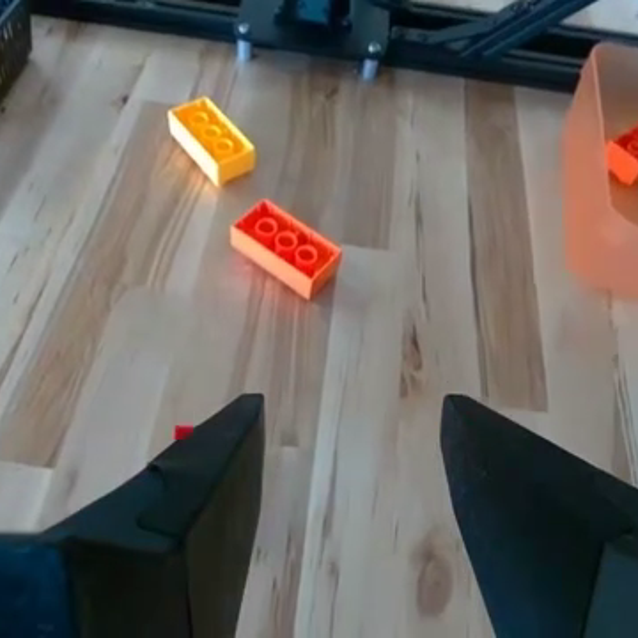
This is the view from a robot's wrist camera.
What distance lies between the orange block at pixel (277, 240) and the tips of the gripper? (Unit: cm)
Approximately 26.2 centimeters.
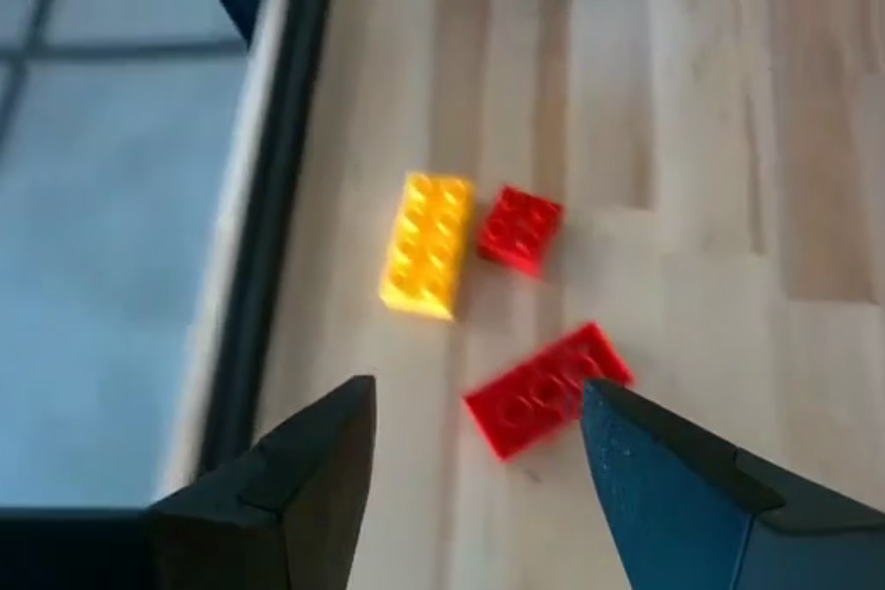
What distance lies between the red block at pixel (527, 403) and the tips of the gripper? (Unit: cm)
Approximately 12.2 centimeters.
